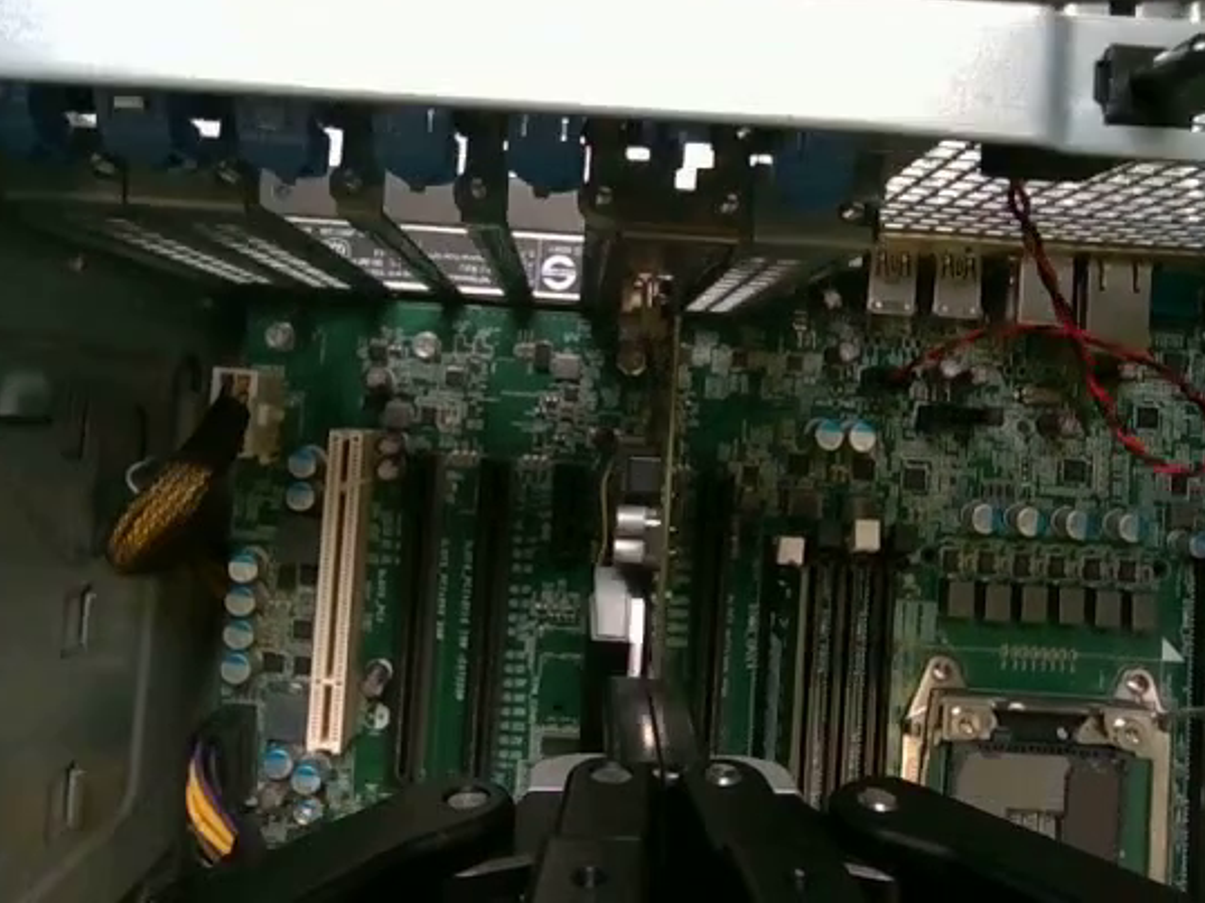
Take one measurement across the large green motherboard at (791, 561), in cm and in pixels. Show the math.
True size ≈ 27.4 cm
Endpoints: (232, 536), (1192, 579)
Size in pixels = √((1192 − 232)² + (579 − 536)²) = 961 px
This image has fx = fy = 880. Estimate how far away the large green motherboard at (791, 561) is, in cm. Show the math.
Distance = focal length × true size ÷ size in pixels = 880 × 27.4 ÷ 961 = 25.1 cm
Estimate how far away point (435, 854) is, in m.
0.092
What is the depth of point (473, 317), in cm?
25.2
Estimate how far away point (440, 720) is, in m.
0.246
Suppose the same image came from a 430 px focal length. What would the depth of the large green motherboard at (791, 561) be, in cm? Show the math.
Distance = focal length × true size ÷ size in pixels = 430 × 27.4 ÷ 961 = 12.3 cm
